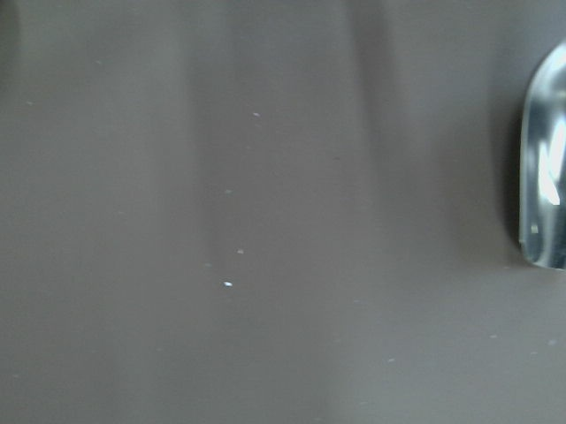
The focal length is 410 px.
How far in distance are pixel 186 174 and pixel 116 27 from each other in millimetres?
123

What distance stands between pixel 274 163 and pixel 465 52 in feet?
0.498

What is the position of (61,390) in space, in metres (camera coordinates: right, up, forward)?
(-0.156, -0.127, 0.286)

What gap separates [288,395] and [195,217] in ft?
0.447

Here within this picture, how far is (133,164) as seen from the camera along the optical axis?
29.4 centimetres

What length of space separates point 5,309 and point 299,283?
0.212 meters

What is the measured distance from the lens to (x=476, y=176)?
274mm

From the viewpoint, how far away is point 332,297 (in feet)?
0.906

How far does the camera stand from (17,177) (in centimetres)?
30.0

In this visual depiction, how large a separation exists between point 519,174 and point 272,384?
8.54 inches

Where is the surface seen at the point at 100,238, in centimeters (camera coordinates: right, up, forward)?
(-13.1, -2.0, 29.2)

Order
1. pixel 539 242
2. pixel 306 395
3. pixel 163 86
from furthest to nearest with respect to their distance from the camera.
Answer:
1. pixel 163 86
2. pixel 306 395
3. pixel 539 242

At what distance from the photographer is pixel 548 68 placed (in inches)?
9.45

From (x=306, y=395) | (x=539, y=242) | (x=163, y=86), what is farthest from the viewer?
(x=163, y=86)

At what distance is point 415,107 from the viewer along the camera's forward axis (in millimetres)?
281

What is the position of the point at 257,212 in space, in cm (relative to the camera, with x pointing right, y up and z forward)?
(-1.8, -0.1, 28.4)

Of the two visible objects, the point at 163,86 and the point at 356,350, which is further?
the point at 163,86

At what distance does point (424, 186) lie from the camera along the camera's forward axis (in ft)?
0.908

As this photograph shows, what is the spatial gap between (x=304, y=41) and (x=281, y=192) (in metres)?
0.109

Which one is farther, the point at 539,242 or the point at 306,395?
the point at 306,395

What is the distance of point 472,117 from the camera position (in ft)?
0.909

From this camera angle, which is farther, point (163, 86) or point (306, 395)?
point (163, 86)

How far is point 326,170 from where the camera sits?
28.3 cm
